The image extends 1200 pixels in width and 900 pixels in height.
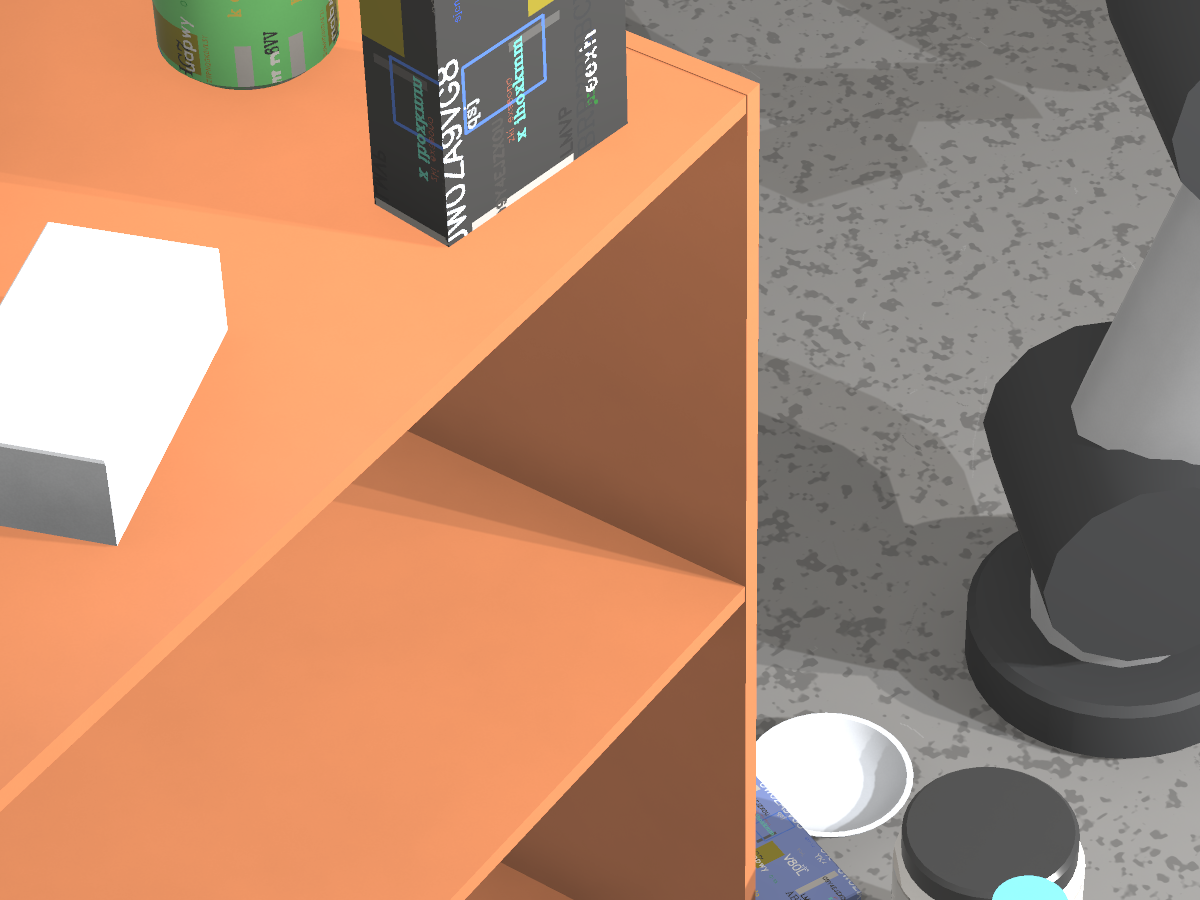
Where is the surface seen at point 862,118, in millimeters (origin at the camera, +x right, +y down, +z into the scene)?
(146, -185, 2276)

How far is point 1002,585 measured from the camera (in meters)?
1.950

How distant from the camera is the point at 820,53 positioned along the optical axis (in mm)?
2321

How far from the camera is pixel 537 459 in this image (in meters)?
1.670

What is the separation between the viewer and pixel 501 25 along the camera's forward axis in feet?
4.509

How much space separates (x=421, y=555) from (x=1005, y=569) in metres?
0.403

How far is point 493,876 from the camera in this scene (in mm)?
1856

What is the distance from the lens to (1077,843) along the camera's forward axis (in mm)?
1727

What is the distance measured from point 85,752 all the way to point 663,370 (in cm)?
26.8

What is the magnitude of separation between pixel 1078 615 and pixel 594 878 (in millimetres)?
250

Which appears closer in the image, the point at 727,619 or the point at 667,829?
the point at 727,619

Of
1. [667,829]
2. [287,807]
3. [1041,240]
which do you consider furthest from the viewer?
[1041,240]

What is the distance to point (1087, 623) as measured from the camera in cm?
185.8

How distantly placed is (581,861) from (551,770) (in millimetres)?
264

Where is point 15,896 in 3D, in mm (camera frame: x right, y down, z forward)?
(-218, 167, 1525)

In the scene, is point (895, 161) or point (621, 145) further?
point (895, 161)

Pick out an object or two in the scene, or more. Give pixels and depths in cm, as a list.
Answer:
- bowl (835, 772): 190.5 cm

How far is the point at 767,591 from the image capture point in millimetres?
2000
